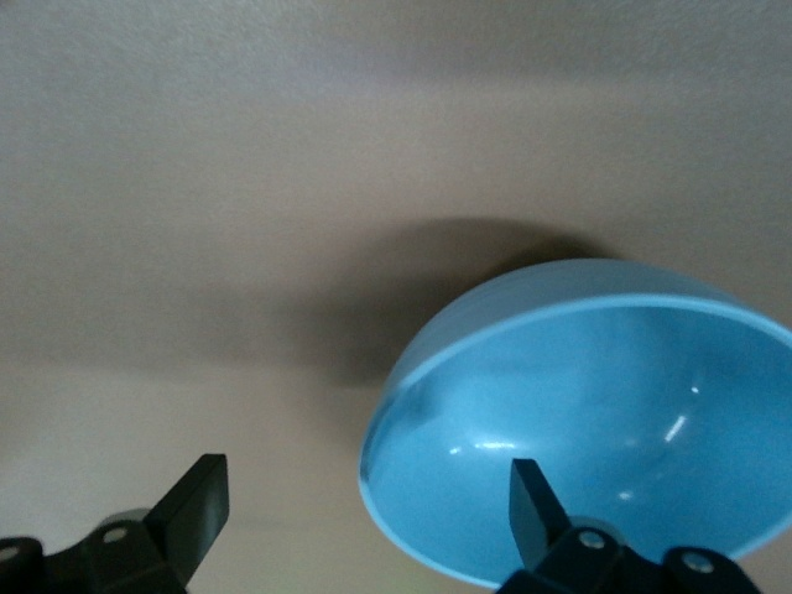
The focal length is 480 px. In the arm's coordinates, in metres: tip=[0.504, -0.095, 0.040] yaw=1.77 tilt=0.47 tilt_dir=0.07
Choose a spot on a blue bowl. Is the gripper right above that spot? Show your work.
Blue bowl: pixel (628, 376)
Going straight down, the gripper lands at: (369, 483)
Offset right in the picture ≈ 0.095 m
Offset up in the picture ≈ 0.020 m
Picture right, in the arm's axes = (cos(yaw), sin(yaw)) = (cos(1.77), sin(1.77)) = (-0.198, 0.980)
Picture up, in the arm's axes = (-sin(yaw), cos(yaw)) = (-0.980, -0.198)
Move = offset right · picture right + offset up · picture up = 0.095 · (-0.198, 0.980) + 0.020 · (-0.980, -0.198) = (-0.038, 0.089) m
Target = tip + move = (0.504, -0.095) + (-0.038, 0.089) = (0.466, -0.006) m
Distance to move = √((-0.038)² + 0.089²) = 0.097 m
Lined up (within 0.02 m)? 0.097 ≥ 0.02, so no
